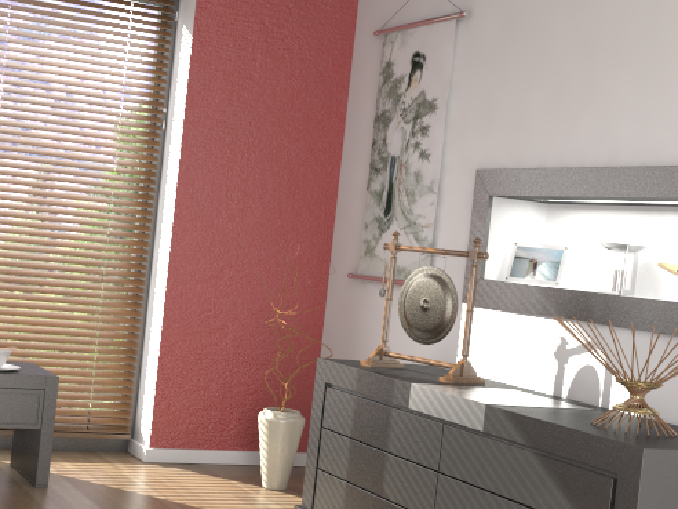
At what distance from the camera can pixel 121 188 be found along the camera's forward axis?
211 inches

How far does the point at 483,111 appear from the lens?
4747mm

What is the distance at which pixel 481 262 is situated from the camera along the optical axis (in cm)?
463

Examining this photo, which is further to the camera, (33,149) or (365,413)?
(33,149)

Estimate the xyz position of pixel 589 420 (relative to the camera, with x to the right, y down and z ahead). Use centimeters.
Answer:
(70, 47, 353)

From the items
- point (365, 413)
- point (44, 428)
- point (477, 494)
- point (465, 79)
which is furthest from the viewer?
point (465, 79)

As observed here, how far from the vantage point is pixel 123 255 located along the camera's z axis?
5.39 m

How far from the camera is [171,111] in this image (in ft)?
17.9

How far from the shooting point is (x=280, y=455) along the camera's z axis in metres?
5.00

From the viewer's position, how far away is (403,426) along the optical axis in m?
3.99

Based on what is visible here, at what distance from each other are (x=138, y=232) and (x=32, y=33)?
99cm

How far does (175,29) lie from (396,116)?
109 cm

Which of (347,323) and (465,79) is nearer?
(465,79)

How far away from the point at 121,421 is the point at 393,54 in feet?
6.61

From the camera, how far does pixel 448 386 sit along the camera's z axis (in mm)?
3989

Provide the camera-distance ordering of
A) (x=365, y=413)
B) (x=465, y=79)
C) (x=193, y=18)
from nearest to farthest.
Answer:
(x=365, y=413) < (x=465, y=79) < (x=193, y=18)

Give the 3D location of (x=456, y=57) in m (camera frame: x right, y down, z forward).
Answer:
(0.46, -0.78, 4.94)

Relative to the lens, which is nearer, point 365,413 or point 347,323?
point 365,413

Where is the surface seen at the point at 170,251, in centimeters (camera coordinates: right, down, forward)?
(-74, -1, 530)

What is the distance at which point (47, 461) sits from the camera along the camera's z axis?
14.9 feet

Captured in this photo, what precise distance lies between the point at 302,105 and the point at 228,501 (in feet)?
6.14

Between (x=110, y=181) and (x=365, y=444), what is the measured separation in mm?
1913

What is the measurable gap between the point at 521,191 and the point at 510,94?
0.39 metres
